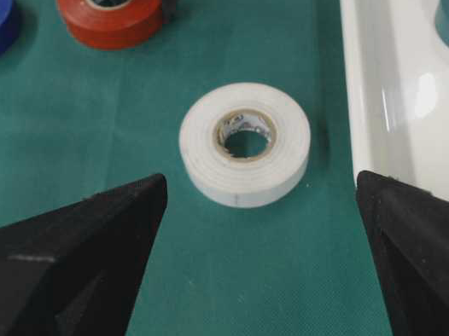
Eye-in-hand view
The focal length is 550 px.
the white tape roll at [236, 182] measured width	7 cm
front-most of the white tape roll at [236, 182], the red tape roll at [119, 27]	The white tape roll
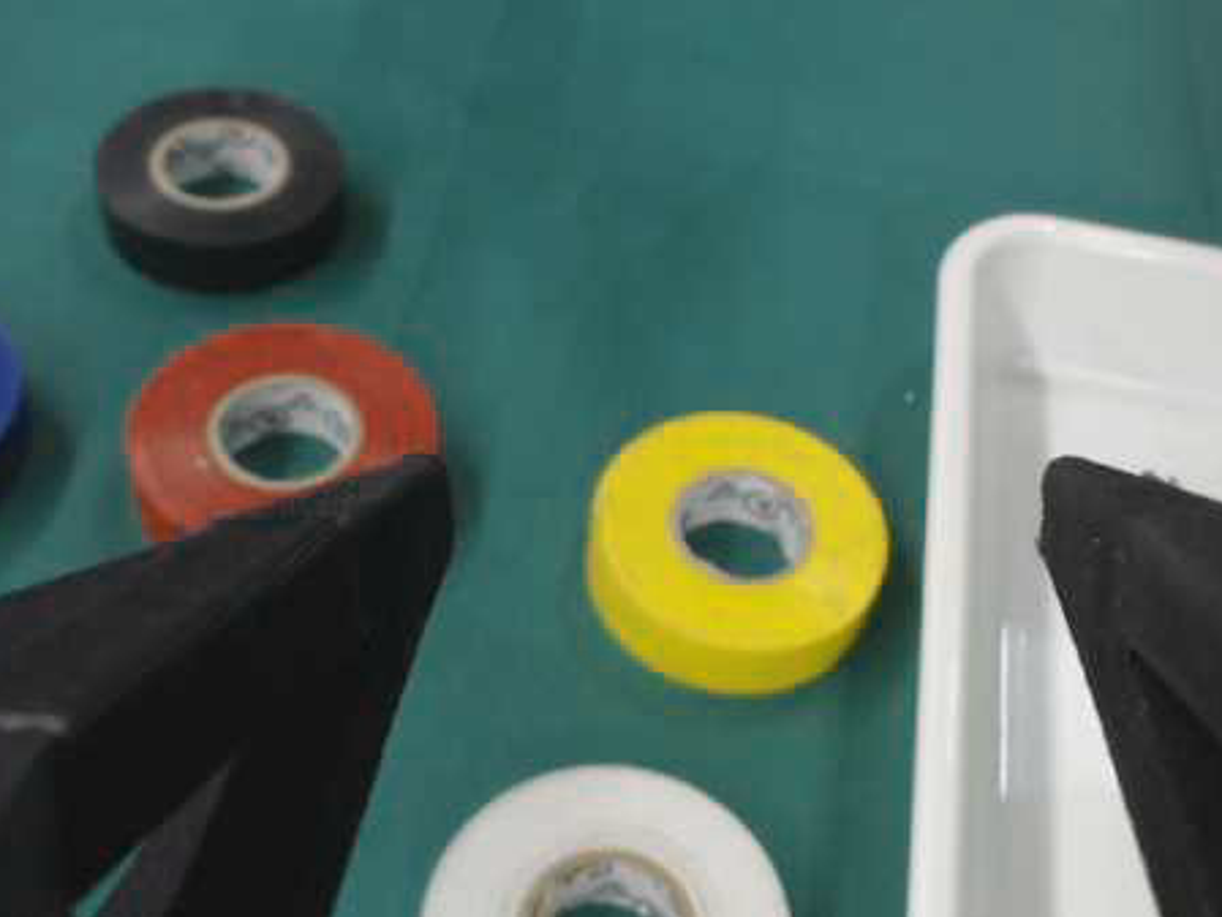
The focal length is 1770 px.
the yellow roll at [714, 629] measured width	7 cm
